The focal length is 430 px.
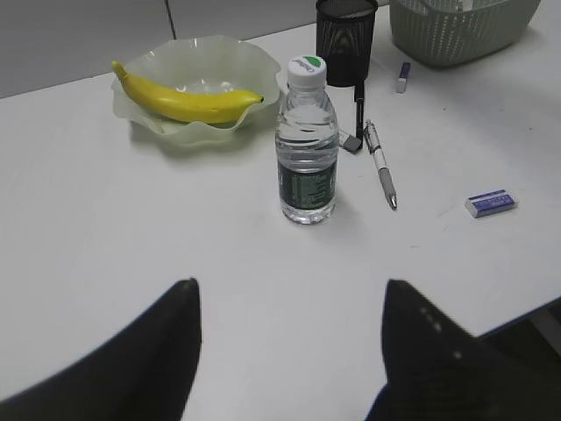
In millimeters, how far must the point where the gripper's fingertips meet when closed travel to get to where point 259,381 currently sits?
256

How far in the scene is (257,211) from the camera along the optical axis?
1.532 ft

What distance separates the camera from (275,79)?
55.5 cm

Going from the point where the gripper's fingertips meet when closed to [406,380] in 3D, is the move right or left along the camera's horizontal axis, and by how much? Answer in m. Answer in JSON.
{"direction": "right", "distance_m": 0.027}

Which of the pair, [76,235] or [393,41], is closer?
[76,235]

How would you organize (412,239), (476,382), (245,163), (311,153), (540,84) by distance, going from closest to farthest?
1. (476,382)
2. (311,153)
3. (412,239)
4. (245,163)
5. (540,84)

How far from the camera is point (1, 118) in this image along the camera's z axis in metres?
0.606

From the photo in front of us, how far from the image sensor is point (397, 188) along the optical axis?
0.481m

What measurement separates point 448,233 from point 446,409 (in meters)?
0.384

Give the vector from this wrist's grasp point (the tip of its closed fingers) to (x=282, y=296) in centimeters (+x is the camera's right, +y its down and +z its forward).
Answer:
(-0.1, 6.2, 27.6)

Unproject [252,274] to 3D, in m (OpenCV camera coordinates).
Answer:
(-0.027, 0.077, 0.414)

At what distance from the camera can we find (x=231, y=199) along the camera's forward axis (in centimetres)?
48.1

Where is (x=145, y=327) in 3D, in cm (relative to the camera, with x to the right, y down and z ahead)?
(-2.8, 2.8, 9.0)

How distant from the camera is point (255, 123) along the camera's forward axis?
571 mm

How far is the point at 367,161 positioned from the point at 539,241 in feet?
0.631

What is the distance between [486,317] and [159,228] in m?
0.325

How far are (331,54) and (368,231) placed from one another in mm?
280

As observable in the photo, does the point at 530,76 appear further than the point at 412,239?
Yes

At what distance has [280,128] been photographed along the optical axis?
37.6 centimetres

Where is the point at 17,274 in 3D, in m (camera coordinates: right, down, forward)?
(-0.258, 0.078, 0.427)

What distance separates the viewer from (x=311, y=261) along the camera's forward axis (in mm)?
420

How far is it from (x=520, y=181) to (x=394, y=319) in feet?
1.451

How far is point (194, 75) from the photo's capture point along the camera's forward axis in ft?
2.065

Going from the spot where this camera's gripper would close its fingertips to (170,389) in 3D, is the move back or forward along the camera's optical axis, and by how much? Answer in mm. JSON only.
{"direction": "back", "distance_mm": 26}

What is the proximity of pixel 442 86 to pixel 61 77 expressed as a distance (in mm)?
558

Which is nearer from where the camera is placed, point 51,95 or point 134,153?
point 134,153

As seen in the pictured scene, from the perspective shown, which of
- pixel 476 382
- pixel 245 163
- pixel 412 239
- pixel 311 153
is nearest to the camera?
pixel 476 382
